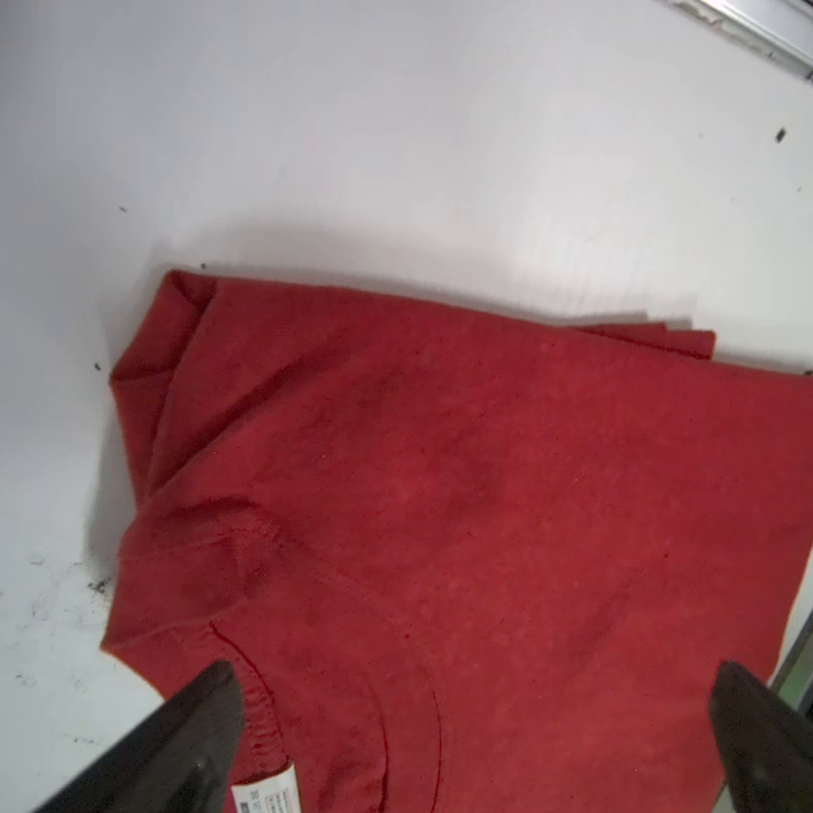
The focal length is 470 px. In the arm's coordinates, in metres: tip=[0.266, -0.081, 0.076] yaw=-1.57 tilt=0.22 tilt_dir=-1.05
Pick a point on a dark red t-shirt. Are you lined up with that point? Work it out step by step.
Dark red t-shirt: pixel (475, 525)
Where the gripper would land: (439, 522)
Offset right in the image ≈ 0.011 m
Offset up in the image ≈ -0.002 m
Image right, in the arm's axes = (cos(yaw), sin(yaw)) = (cos(-1.57), sin(-1.57)) = (0.001, -1.000)
Image up, in the arm's axes = (-sin(yaw), cos(yaw)) = (1.000, 0.001)
Move = offset right × image right + offset up × image up = 0.011 × (0.001, -1.000) + (-0.002) × (1.000, 0.001) = (-0.002, -0.011) m
New position = tip + move = (0.266, -0.081) + (-0.002, -0.011) = (0.264, -0.092) m
Length of the move = √((-0.002)² + (-0.011)²) = 0.011 m
Lined up (within 0.02 m)? 0.011 < 0.02, so yes
